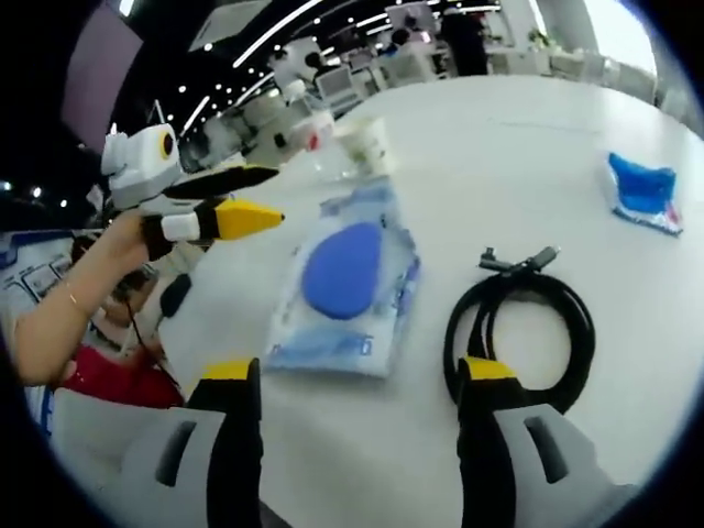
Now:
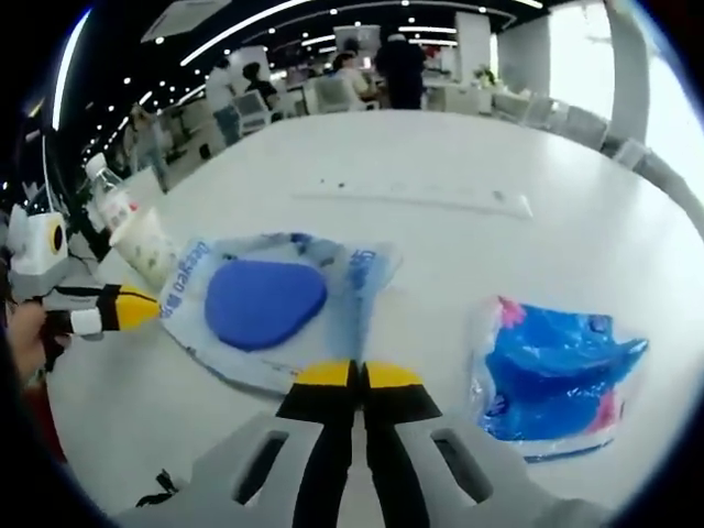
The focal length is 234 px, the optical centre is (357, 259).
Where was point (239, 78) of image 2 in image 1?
[303, 67]
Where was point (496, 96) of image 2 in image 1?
[553, 57]
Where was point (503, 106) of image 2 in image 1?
[561, 66]
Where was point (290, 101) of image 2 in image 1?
[360, 82]
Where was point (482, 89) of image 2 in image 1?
[539, 52]
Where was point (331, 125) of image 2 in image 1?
[443, 89]
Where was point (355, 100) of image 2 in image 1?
[428, 72]
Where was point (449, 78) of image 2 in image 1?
[502, 43]
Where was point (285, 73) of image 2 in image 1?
[343, 57]
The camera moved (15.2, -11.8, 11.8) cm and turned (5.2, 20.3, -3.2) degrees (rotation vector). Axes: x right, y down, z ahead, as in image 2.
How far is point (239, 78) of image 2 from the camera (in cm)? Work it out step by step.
In image 1: (303, 67)
Lens distortion: too large to triangulate
Estimated depth ≈ 212.4 cm
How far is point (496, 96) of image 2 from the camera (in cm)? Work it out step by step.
In image 1: (553, 57)
Lens distortion: too large to triangulate
Estimated depth ≈ 190.1 cm
